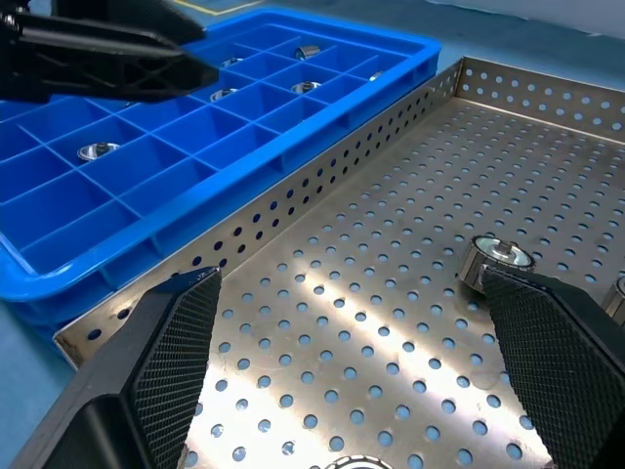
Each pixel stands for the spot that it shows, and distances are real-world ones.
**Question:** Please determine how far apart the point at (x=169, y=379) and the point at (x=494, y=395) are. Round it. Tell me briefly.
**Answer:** Looks like 18 cm.

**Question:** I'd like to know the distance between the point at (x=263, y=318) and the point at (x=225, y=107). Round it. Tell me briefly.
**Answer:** About 21 cm, straight-line.

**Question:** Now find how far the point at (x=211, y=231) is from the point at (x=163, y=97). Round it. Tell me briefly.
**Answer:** Best guess: 8 cm.

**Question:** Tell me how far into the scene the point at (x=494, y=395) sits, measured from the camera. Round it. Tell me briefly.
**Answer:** Maybe 19 cm.

